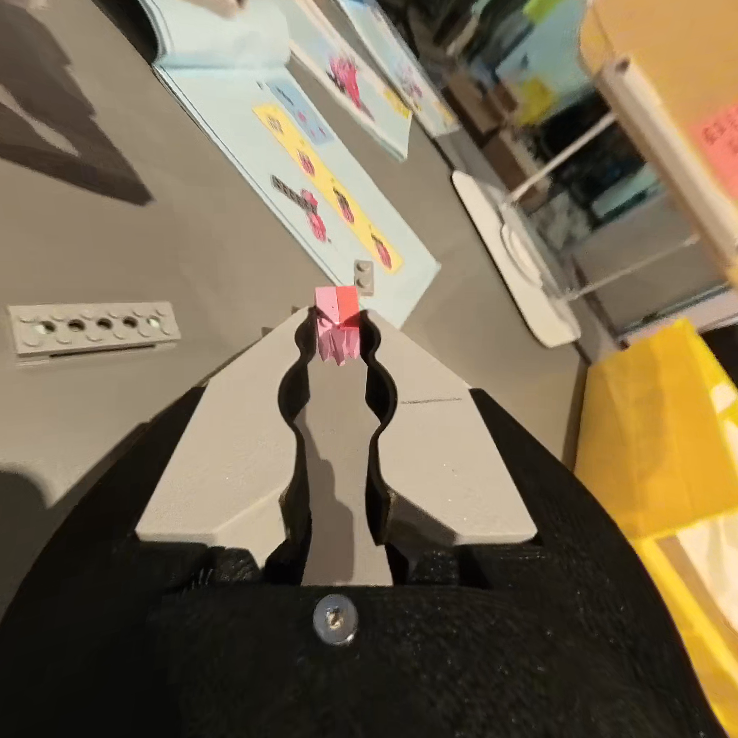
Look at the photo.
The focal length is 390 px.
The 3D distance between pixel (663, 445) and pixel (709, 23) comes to 36.1 cm.
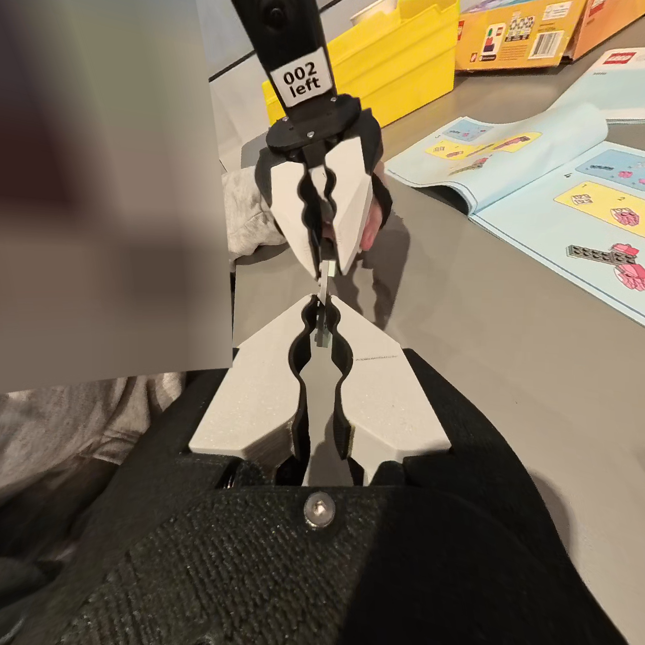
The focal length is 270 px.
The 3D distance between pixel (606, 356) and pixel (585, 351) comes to 0.9 cm.
